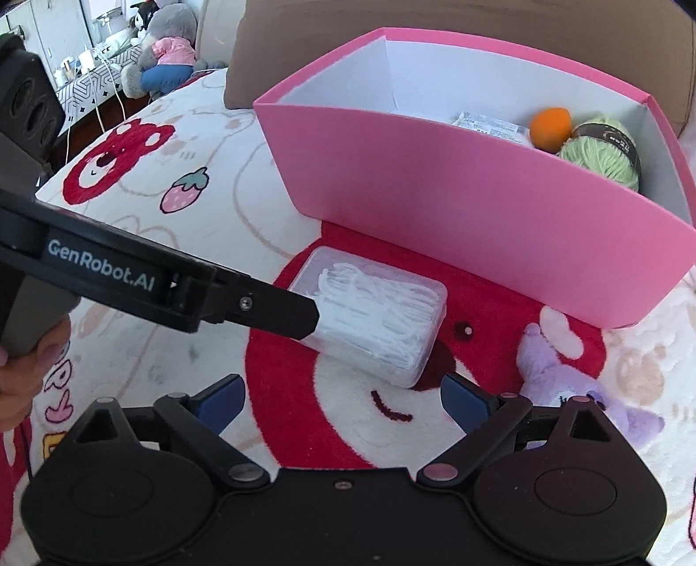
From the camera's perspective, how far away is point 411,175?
7.02 inches

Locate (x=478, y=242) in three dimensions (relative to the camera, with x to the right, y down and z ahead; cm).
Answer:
(8.1, -2.6, 19.1)

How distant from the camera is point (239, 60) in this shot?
40.1 centimetres

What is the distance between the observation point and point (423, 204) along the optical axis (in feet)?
0.632

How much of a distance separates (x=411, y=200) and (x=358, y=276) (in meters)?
0.058

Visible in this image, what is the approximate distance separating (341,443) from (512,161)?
6.66 inches

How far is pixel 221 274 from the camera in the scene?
0.097m

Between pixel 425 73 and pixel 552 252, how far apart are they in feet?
0.833

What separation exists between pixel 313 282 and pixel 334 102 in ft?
0.573

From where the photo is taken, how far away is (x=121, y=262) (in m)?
0.072

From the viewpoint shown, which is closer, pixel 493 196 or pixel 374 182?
pixel 493 196

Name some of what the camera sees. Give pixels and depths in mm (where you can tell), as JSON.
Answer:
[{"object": "pink box", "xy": [457, 204], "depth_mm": 177}, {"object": "orange sponge egg", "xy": [550, 126], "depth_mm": 231}, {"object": "brown cushion", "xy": [434, 14]}, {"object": "purple plush toy", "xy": [567, 377], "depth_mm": 138}]

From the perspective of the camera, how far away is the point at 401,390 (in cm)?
17.9

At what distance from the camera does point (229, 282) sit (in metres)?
0.102

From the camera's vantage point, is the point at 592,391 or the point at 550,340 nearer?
the point at 592,391

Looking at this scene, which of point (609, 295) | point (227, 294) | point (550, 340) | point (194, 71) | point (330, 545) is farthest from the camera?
point (194, 71)

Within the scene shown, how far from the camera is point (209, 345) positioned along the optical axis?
212mm

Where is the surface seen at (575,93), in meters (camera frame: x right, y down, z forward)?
(0.215, -0.184, 0.217)
